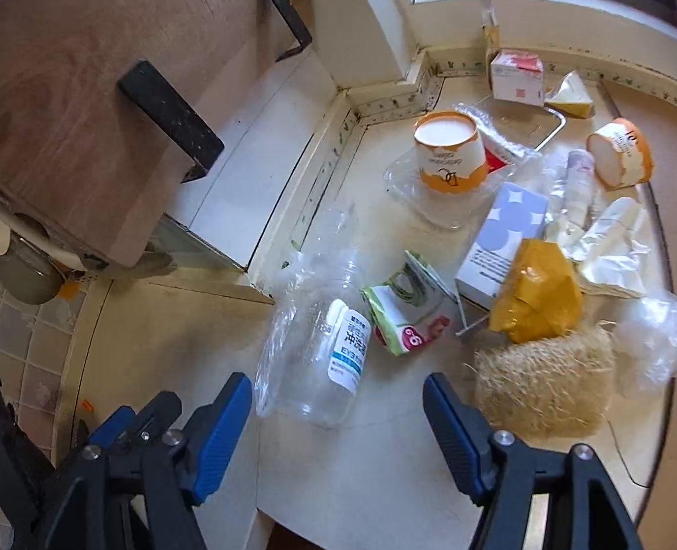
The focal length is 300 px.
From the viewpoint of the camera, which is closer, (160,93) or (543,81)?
(160,93)

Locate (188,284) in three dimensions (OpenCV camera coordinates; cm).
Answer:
(-18.4, 0.9, 33.7)

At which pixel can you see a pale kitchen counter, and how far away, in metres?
[376,474], 0.171 metres

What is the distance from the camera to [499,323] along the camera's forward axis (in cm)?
13.6

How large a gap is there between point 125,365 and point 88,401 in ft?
0.658

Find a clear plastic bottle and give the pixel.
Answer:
(321,343)

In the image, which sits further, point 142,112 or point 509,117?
point 509,117

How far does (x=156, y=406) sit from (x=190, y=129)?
0.514 feet

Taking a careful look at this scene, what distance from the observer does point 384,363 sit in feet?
0.678

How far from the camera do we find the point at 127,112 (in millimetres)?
105

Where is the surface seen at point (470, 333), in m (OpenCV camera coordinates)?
(0.090, 0.039, 0.187)

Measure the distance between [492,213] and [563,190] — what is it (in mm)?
79

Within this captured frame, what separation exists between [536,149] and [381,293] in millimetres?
207

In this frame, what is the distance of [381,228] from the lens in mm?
261

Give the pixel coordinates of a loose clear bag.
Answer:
(651, 337)

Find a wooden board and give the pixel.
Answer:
[56,81]

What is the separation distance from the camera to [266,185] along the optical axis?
0.261 m

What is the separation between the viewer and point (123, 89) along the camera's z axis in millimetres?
95

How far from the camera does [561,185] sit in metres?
0.182

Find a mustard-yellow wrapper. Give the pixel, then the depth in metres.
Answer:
(533, 293), 0.131 metres

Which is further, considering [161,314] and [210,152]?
[161,314]

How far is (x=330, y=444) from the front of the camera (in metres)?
0.195

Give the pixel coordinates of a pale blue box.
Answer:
(504, 239)
